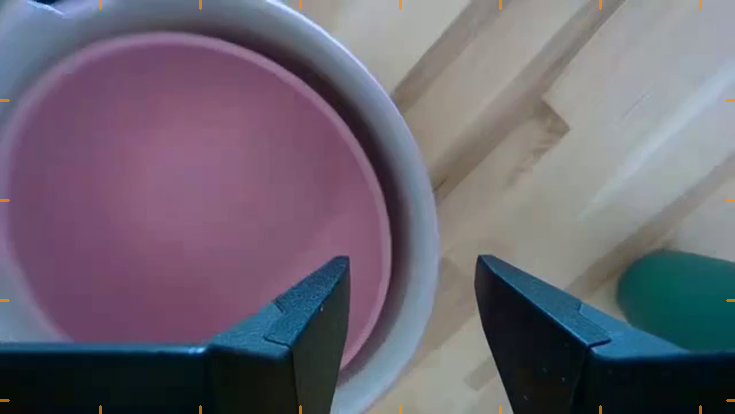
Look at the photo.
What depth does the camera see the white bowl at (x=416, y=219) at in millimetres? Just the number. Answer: 129
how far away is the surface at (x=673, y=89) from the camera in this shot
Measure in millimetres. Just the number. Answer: 192
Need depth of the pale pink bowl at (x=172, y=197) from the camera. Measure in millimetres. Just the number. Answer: 170
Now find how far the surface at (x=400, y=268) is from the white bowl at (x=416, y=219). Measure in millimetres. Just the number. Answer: 21
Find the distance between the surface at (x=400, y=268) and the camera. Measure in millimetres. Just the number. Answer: 137
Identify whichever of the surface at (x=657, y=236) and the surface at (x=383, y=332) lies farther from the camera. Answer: surface at (x=657, y=236)
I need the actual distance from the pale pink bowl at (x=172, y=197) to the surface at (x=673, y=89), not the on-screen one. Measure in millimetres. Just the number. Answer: 257
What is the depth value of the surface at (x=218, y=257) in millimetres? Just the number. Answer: 180
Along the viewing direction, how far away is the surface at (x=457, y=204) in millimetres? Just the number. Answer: 212
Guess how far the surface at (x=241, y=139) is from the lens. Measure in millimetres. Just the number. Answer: 164
